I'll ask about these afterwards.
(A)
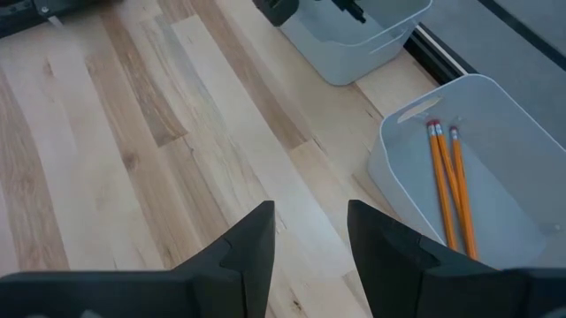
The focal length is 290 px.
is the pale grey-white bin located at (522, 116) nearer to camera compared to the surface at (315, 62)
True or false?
True
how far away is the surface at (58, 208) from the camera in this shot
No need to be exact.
About 32 cm
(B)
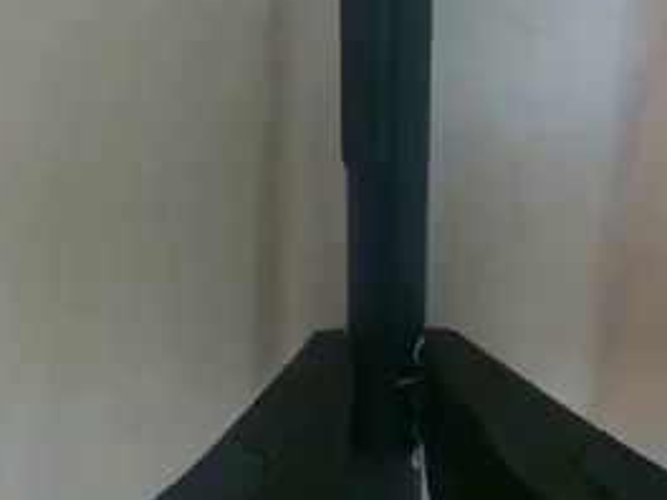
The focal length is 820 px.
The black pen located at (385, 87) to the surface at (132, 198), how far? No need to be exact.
About 4 cm
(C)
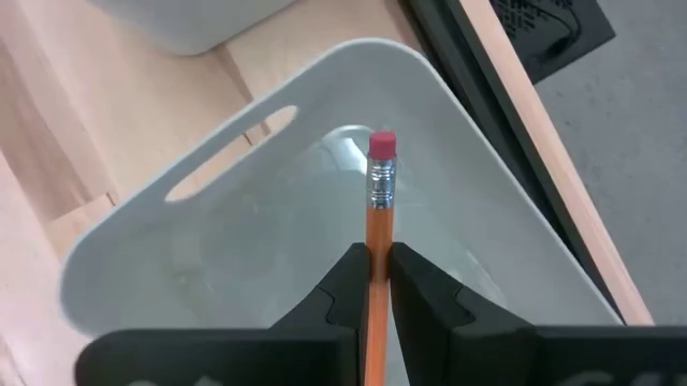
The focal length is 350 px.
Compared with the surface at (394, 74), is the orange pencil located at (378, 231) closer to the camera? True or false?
True
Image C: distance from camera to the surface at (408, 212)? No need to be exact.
About 18 cm
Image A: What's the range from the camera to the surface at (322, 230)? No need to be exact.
About 31 cm
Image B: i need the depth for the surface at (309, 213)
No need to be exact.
About 11 cm
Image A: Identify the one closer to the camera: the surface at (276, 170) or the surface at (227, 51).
The surface at (276, 170)
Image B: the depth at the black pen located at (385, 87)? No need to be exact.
About 9 cm
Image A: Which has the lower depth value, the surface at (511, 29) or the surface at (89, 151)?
The surface at (89, 151)
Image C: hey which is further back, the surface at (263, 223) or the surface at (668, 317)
The surface at (668, 317)
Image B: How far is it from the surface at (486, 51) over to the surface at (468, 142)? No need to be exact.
About 1 cm
